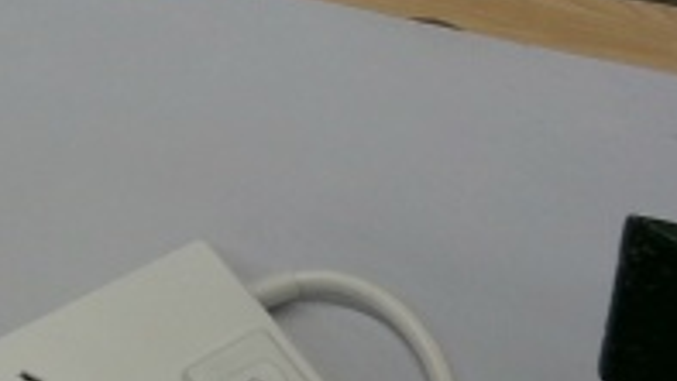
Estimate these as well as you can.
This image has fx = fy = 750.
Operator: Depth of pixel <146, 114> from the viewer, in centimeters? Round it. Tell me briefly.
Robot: The range from the camera to pixel <146, 114> is 33 cm.
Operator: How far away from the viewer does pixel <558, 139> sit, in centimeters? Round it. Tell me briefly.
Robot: In camera coordinates, pixel <558, 139> has a depth of 32 cm.
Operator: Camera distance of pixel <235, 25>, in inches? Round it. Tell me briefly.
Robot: Seen from the camera, pixel <235, 25> lies at a depth of 15 in.
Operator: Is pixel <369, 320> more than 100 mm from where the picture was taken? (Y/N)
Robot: Y
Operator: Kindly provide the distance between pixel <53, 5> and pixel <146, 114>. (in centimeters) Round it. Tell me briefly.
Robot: From pixel <53, 5> to pixel <146, 114> it is 12 cm.
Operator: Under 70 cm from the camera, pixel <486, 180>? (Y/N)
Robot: Y
